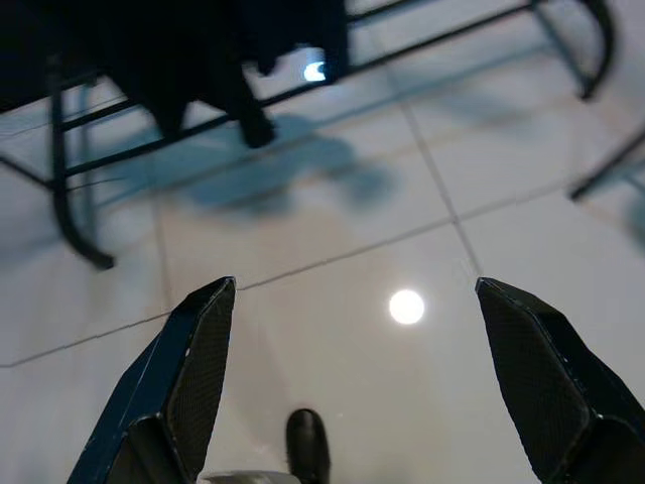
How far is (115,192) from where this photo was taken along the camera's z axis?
0.92 meters

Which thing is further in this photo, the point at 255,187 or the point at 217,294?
the point at 255,187

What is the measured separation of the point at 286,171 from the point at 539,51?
22.60 inches

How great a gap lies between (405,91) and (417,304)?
454 mm

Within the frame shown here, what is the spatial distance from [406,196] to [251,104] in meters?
0.36

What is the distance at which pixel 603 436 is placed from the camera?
0.07 m

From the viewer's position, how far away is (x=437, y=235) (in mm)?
745

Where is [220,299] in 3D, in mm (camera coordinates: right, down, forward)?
(-24, 15, 98)

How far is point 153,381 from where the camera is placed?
2.80 inches

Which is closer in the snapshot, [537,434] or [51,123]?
[537,434]

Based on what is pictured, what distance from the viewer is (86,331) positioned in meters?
0.82

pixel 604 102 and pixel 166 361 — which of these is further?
pixel 604 102

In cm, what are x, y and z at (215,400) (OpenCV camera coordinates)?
(-2.4, 3.7, 9.4)

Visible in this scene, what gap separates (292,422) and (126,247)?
0.50 metres

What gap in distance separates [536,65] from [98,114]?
90.1 cm

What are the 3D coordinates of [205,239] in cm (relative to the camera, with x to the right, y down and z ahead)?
(-24.0, 0.3, 84.4)

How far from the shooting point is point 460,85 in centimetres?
84.8

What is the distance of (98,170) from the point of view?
3.132 feet

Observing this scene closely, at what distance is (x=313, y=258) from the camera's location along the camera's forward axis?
79.1cm

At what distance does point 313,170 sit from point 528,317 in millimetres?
787

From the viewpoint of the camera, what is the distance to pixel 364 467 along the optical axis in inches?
25.21
